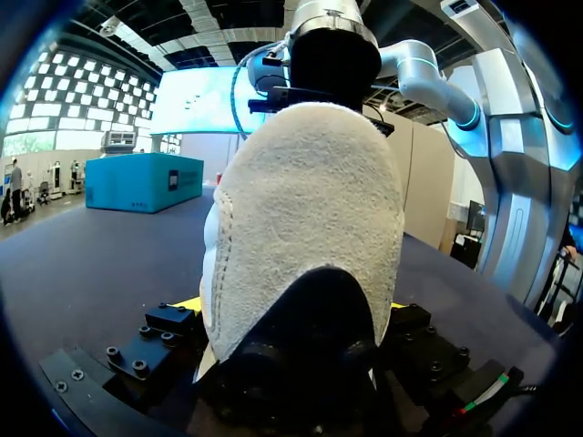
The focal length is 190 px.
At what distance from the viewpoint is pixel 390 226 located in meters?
0.06

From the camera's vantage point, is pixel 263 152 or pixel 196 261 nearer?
pixel 263 152

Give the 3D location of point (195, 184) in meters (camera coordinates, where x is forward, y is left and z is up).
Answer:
(0.618, 0.335, 0.137)

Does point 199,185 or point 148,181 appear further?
point 199,185

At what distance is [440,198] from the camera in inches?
83.75

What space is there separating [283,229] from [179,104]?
181.1 cm

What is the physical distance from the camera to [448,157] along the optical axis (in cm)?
195.0

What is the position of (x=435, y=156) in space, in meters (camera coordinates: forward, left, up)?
(1.985, -2.024, 0.927)

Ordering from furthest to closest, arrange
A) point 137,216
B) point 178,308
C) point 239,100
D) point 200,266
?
point 239,100, point 137,216, point 200,266, point 178,308

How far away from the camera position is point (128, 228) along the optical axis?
0.824 feet

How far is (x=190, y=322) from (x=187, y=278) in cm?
11.3

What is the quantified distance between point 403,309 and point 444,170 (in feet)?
9.87

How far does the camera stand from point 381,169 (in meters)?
0.06

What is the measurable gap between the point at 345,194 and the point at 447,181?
307.7 centimetres

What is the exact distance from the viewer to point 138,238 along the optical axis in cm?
22.1

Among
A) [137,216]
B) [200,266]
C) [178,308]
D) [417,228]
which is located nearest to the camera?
[178,308]

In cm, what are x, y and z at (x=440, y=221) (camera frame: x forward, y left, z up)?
(220.7, -222.0, 2.0)

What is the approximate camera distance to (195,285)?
0.506 feet

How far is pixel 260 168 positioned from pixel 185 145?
2.81 meters

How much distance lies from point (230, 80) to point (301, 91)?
1651 millimetres

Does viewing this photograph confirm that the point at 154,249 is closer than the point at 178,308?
No

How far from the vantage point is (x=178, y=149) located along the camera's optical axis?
225.5 cm

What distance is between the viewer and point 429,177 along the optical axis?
207.9 centimetres
